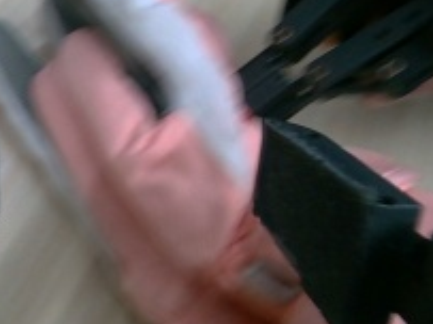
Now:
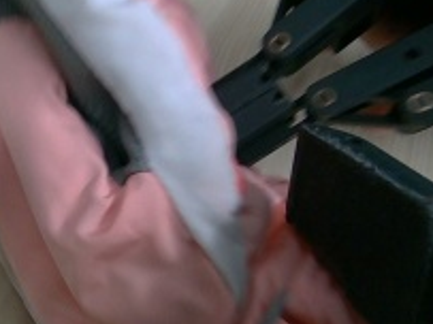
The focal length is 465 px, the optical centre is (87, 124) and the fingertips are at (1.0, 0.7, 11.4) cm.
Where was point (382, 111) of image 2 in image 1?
[366, 81]
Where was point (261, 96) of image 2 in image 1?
[268, 77]
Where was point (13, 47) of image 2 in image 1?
[80, 47]
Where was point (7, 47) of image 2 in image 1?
[78, 52]
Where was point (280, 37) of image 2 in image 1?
[285, 30]
